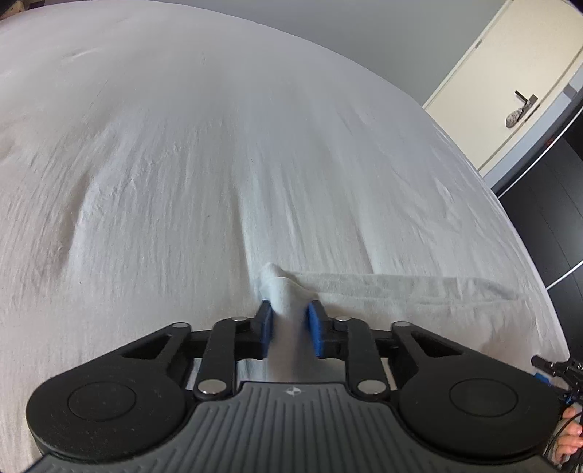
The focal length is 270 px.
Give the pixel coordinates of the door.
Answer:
(511, 91)

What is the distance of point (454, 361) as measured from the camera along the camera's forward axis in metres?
0.06

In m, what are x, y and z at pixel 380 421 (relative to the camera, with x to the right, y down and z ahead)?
(0.019, 0.039, 0.047)

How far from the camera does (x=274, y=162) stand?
9.61 inches

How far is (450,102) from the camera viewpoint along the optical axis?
1636 mm

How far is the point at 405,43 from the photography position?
1.38 m

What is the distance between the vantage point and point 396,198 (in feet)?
1.03

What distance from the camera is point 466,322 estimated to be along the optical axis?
0.757ft

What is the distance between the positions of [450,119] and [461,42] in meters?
0.67

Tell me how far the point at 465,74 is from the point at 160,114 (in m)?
2.22

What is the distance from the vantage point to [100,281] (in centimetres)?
12.1

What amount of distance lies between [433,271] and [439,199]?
177 mm

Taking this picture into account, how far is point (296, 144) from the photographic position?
27.9 centimetres

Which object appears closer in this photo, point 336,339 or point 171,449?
point 171,449

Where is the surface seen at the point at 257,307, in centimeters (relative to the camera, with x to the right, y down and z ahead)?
(-2.2, 4.0, 15.8)

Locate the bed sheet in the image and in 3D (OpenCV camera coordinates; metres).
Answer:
(183,146), at (-0.092, -0.078, 0.204)

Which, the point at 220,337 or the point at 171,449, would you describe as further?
the point at 220,337

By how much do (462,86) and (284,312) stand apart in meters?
2.22

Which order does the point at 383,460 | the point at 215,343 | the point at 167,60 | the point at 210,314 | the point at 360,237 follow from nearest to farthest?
the point at 383,460 → the point at 215,343 → the point at 210,314 → the point at 360,237 → the point at 167,60
